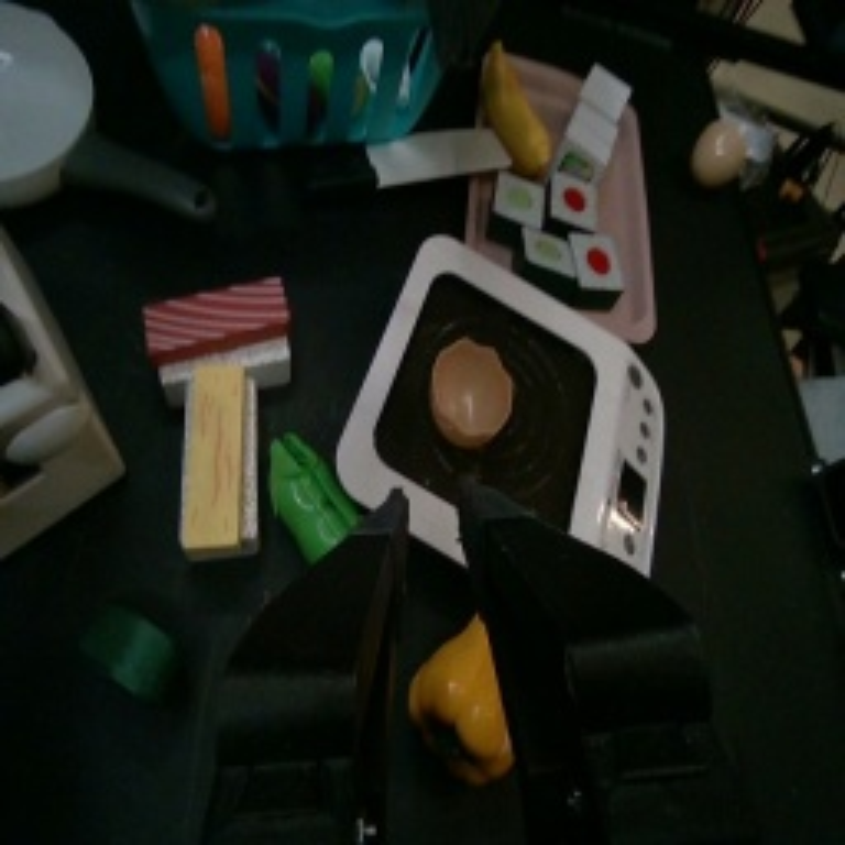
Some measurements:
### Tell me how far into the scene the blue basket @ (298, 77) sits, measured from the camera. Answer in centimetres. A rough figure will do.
I'd say 32 cm.

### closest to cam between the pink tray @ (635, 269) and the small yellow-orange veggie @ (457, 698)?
That's the small yellow-orange veggie.

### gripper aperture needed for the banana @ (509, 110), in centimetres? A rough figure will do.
3 cm, roughly.

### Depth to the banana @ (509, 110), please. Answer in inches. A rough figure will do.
About 16 in from the camera.

